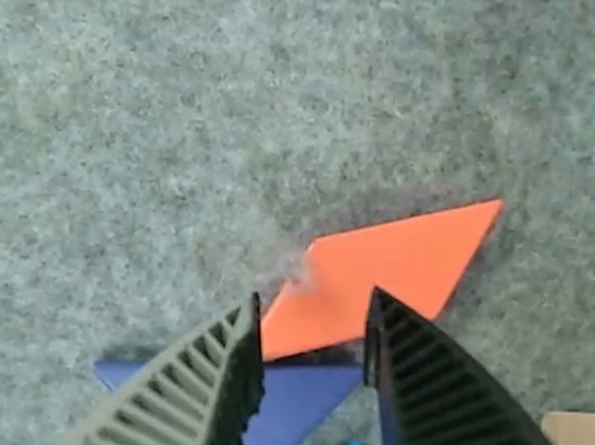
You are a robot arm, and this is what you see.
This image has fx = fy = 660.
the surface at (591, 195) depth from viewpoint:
7 inches
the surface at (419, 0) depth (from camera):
7 inches
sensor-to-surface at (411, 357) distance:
4 inches
